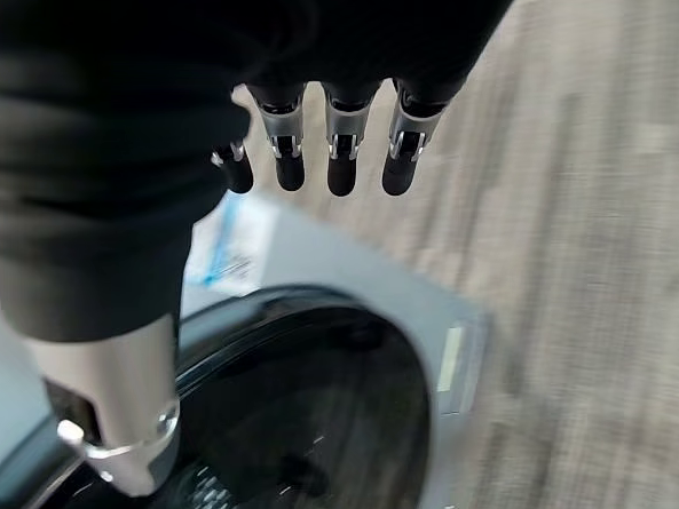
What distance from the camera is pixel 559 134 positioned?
0.673m

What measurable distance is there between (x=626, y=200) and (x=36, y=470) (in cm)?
74.0

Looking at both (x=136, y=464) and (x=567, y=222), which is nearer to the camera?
(x=136, y=464)

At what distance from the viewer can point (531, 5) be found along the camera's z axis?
0.772 m

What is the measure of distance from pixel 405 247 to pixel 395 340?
47.1 centimetres

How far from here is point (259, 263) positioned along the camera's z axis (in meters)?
0.219

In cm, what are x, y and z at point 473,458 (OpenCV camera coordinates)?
(20.7, 31.8, 56.5)

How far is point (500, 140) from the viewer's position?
73.2 cm

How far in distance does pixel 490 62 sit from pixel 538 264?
44.3 cm

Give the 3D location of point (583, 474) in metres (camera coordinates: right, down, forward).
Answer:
(0.340, 0.308, 0.515)

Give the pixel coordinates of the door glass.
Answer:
(307,427)

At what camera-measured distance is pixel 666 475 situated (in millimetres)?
467

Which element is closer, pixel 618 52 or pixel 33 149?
pixel 33 149

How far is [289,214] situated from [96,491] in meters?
0.181

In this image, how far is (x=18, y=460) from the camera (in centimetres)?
13.9

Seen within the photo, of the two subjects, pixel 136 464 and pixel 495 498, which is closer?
pixel 136 464

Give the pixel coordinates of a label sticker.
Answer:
(234, 248)

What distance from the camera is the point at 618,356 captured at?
1.756 feet

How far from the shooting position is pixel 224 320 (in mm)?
205
